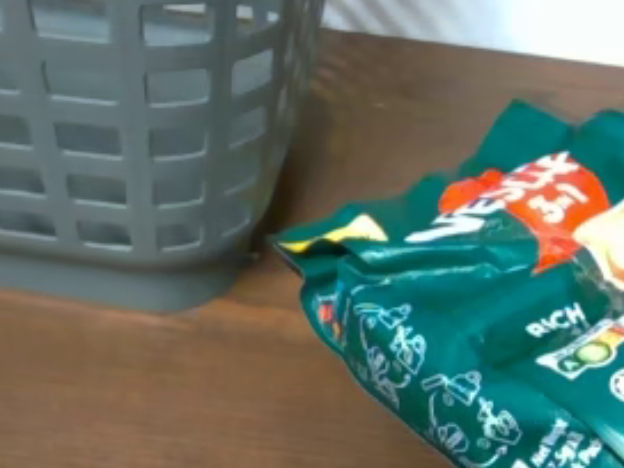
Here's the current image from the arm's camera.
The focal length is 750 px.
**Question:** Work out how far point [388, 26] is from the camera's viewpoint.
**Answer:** 612 millimeters

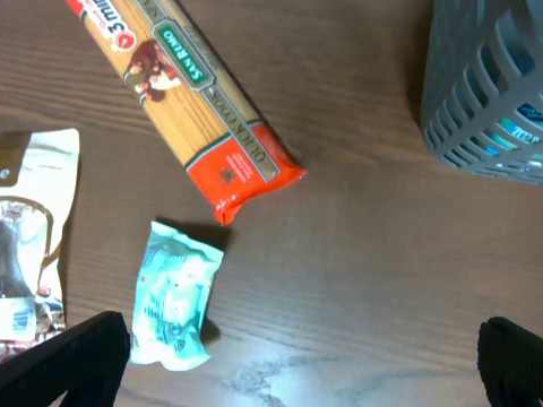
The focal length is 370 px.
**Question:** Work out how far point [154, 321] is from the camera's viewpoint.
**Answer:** 314 millimeters

